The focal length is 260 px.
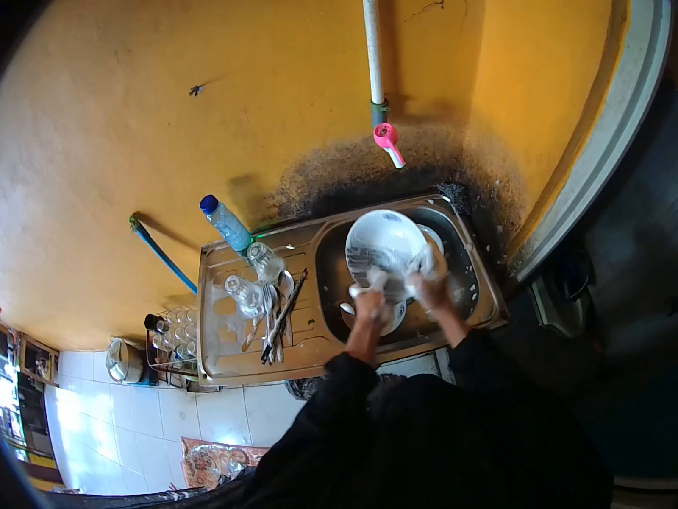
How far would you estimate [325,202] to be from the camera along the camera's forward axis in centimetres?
67.2

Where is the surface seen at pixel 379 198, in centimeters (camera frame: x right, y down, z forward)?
(10.5, -14.8, 67.7)

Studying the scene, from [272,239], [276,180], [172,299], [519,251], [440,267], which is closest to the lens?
[440,267]

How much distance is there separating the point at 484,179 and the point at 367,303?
0.372m

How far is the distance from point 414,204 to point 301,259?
0.336 meters

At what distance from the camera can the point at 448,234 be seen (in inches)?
25.09

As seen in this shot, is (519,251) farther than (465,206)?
No

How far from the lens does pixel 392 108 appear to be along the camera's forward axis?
44.9 centimetres

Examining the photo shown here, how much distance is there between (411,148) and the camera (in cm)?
54.0

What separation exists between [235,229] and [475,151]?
583 millimetres

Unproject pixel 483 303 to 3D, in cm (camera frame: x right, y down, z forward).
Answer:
(31.2, 10.6, 50.0)

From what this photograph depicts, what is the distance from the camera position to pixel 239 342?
22.52 inches

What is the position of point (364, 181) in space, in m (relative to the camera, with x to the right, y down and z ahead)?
(0.059, -0.176, 0.612)

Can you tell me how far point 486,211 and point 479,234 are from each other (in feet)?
0.253

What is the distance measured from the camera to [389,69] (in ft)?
1.228

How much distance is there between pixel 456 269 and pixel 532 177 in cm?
34.3

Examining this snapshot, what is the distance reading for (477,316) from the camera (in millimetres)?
486

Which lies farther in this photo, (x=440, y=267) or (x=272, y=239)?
(x=272, y=239)

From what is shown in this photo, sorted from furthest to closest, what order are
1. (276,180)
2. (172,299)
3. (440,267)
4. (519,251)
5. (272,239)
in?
1. (172,299)
2. (272,239)
3. (276,180)
4. (519,251)
5. (440,267)

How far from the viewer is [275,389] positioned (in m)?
1.276

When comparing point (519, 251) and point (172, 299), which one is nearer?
point (519, 251)

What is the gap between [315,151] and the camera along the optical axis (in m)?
0.516

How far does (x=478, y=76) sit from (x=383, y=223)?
36.8 centimetres
